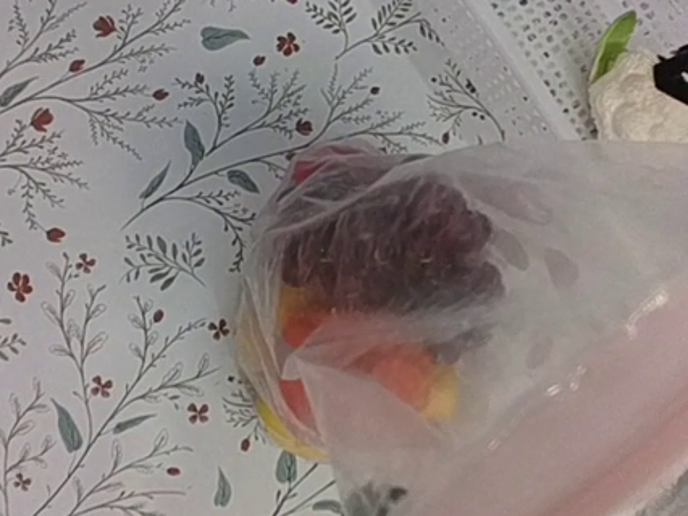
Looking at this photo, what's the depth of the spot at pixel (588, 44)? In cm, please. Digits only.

42.5

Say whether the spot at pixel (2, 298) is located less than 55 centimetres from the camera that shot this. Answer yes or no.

Yes.

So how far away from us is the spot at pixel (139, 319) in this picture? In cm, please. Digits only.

32.1

